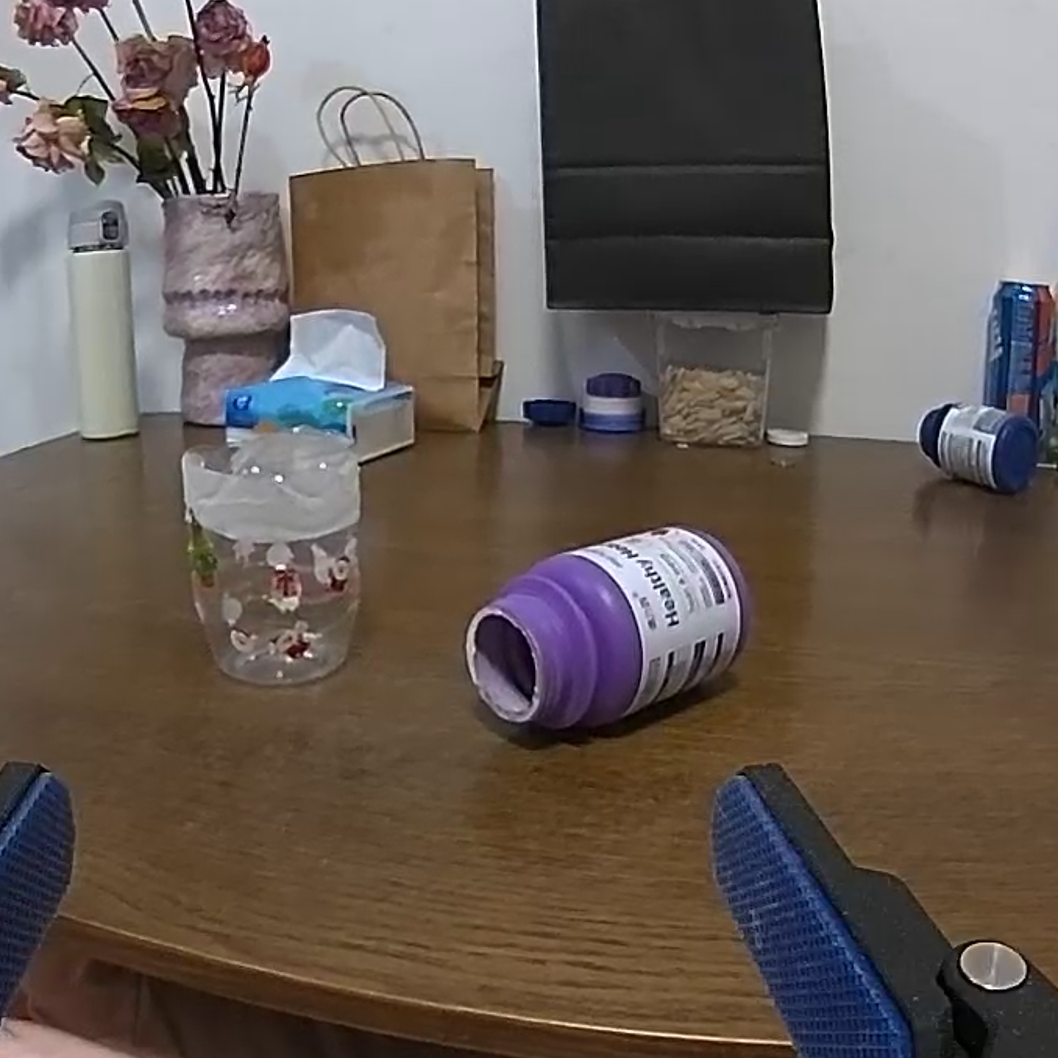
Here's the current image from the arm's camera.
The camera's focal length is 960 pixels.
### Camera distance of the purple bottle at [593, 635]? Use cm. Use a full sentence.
The distance between the lens and the purple bottle at [593, 635] is 30.8 centimetres.

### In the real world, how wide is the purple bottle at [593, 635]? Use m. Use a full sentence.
A gripper closing on the purple bottle at [593, 635] needs an opening of about 0.059 metres.

